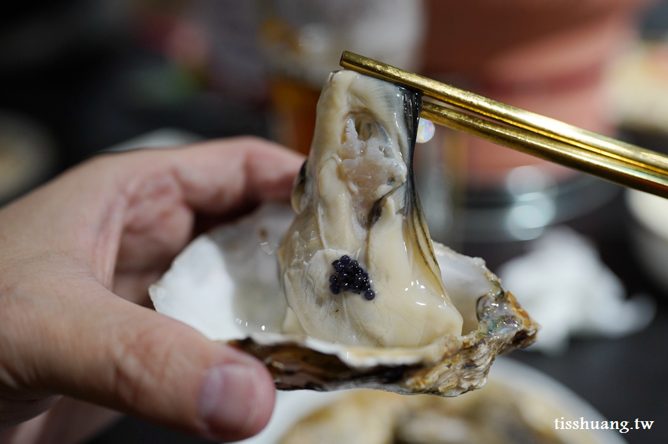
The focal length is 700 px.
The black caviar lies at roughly 18.5cm from the camera.
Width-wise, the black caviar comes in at 1.0cm.
